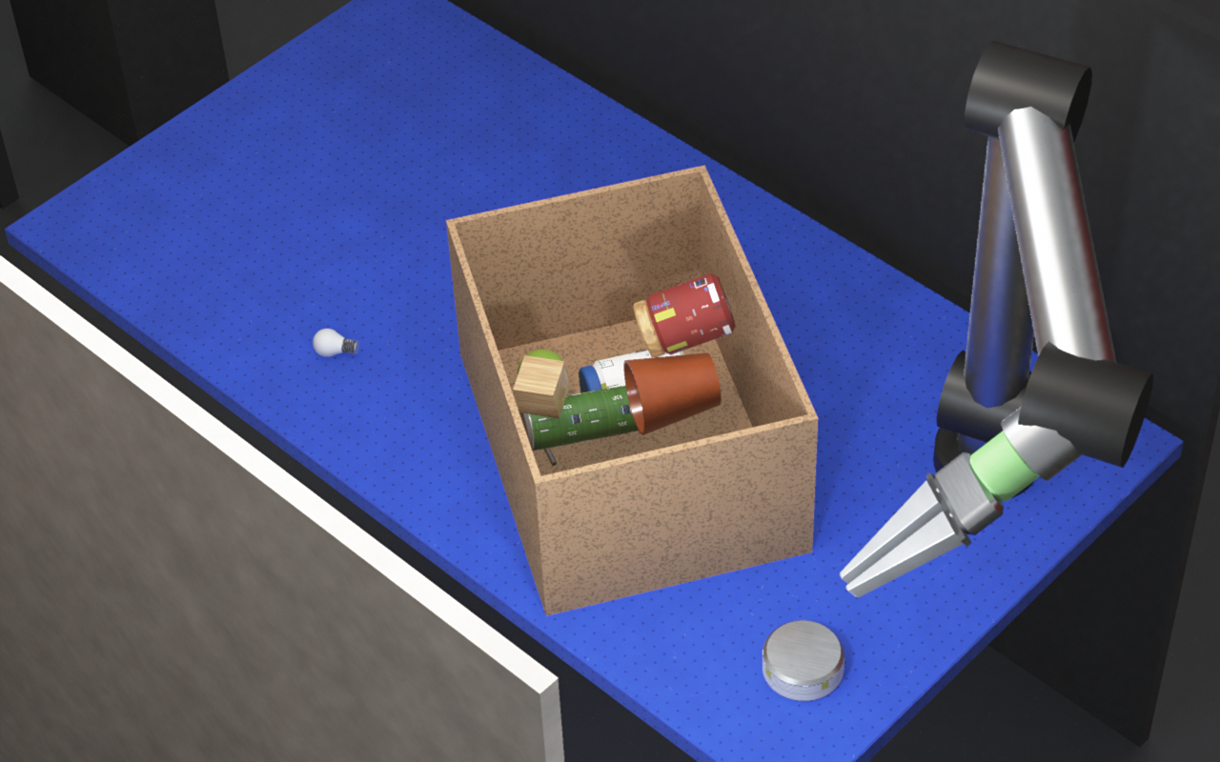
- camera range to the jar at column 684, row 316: 9 feet
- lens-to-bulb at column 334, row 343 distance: 10 feet
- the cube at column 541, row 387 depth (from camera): 9 feet
